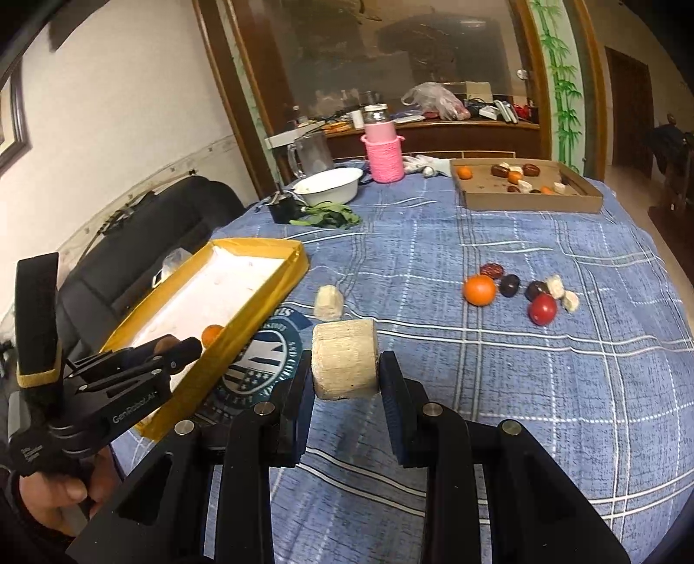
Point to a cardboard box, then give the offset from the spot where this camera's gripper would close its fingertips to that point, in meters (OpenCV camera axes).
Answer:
(525, 197), offset (0.298, -0.189, 0.218)

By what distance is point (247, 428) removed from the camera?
2.62 inches

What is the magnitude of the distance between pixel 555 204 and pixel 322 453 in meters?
0.49

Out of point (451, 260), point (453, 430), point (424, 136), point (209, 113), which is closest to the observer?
point (453, 430)

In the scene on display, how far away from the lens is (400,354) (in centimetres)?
23.4

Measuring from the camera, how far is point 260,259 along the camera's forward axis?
42.5 centimetres

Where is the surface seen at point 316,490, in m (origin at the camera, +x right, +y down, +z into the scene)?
(-0.020, 0.145, 0.153)

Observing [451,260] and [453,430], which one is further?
[451,260]

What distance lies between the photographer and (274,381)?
9.41 inches

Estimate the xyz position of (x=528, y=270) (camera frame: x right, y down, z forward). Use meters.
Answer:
(0.221, -0.023, 0.264)

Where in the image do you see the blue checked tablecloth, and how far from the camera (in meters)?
[498,390], 0.178 meters

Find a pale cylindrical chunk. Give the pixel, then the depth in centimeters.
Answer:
(345,359), 10.4 centimeters

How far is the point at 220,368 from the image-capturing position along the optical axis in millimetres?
255

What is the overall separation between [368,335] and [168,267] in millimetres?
993

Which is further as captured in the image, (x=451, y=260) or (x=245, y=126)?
(x=245, y=126)

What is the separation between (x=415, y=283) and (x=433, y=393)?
13.6 centimetres

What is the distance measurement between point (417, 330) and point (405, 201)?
30.4 centimetres

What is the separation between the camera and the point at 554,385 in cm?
16.1

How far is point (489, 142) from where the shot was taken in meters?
0.72

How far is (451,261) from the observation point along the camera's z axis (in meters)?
0.31
